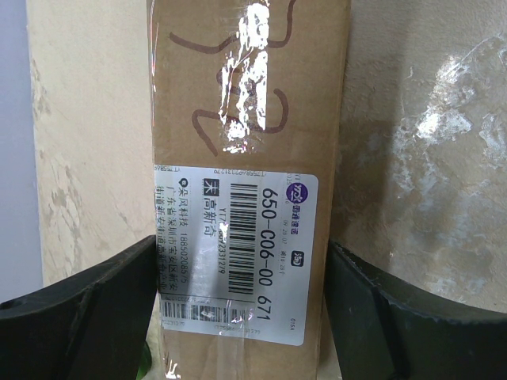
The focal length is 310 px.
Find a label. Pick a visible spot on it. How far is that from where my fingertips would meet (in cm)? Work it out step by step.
Where the fingertips would meet: pixel (241, 243), depth ≈ 14.8 cm
Label: pixel (234, 229), depth ≈ 12.2 cm
Ahead = object depth - fingertip depth = 12.2 - 14.8 = -2.6 cm
Right of the fingertips ≈ -0.1 cm
Down from the fingertips ≈ -1.0 cm
Distance = √(ahead² + right² + down²) = √((-2.6)² + (-0.1)² + (-1.0)²) = 2.8 cm
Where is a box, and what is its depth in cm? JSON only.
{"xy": [247, 73], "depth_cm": 10.9}
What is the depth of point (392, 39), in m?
0.15
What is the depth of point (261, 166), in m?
0.12
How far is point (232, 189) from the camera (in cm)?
11.9
